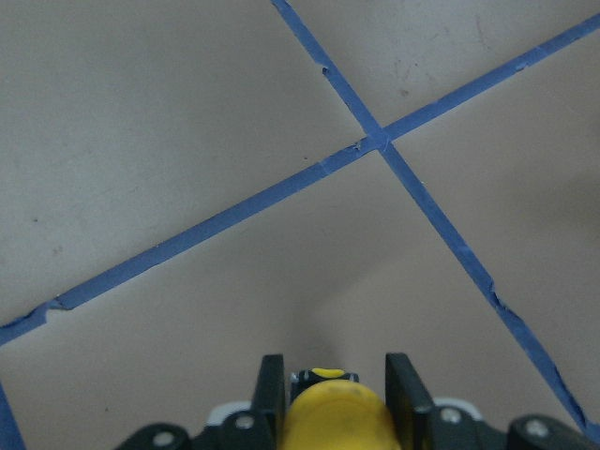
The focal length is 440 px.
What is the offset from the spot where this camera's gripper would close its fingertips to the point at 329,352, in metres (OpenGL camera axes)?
(0.002, -0.006, -0.061)

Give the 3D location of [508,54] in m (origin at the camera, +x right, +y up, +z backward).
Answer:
(0.137, 0.114, -0.287)

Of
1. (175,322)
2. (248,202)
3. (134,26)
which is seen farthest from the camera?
(134,26)

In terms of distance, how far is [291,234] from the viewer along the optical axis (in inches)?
9.48

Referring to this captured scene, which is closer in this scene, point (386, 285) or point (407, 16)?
point (386, 285)

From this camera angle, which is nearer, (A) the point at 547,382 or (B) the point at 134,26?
(A) the point at 547,382

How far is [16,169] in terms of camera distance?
24.5cm

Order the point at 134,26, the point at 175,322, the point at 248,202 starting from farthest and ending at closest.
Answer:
the point at 134,26, the point at 248,202, the point at 175,322

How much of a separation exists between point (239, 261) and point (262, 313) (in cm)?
3.1

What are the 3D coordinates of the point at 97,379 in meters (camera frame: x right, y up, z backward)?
(-0.099, -0.075, -0.212)

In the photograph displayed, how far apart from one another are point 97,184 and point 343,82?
0.159 meters

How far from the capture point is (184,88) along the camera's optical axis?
0.267 meters

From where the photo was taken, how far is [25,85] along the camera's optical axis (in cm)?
26.3

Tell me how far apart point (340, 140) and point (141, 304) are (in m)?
0.145

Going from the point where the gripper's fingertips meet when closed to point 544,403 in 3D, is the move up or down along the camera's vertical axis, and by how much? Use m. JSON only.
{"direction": "down", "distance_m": 0.032}

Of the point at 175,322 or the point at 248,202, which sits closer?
the point at 175,322

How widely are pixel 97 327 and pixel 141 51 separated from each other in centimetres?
17.1

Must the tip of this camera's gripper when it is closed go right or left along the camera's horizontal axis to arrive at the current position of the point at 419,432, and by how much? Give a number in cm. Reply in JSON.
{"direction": "right", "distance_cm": 1.9}

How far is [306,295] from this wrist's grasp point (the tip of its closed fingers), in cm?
7.4

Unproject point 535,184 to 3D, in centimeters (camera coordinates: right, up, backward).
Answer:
(13.9, 2.5, -25.8)

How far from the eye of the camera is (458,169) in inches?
10.19

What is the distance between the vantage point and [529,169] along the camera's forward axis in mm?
261

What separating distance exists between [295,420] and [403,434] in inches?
1.31

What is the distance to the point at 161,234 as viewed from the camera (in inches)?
9.33

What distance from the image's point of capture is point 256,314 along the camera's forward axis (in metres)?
0.226

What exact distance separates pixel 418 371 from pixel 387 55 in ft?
0.639

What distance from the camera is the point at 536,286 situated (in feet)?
0.781
